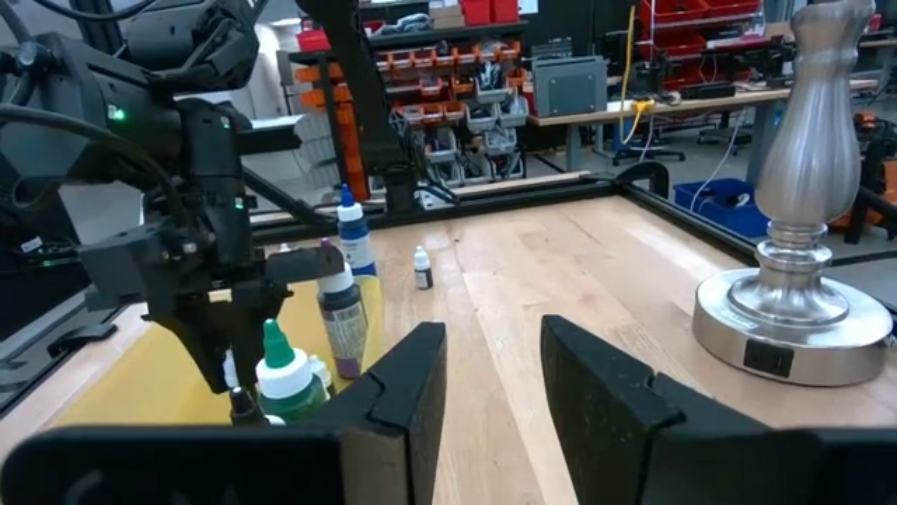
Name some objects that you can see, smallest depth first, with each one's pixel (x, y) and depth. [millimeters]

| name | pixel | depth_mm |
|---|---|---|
| silver metal lamp base | [851, 349] | 303 |
| dark bottle with label | [339, 299] | 352 |
| yellow mat | [156, 380] | 352 |
| wooden workbench | [614, 268] | 517 |
| gray metal box | [571, 86] | 2256 |
| wooden workbench | [764, 101] | 2380 |
| blue plastic bin | [749, 220] | 2400 |
| red plastic bin | [688, 73] | 3543 |
| red plastic bin | [679, 44] | 3582 |

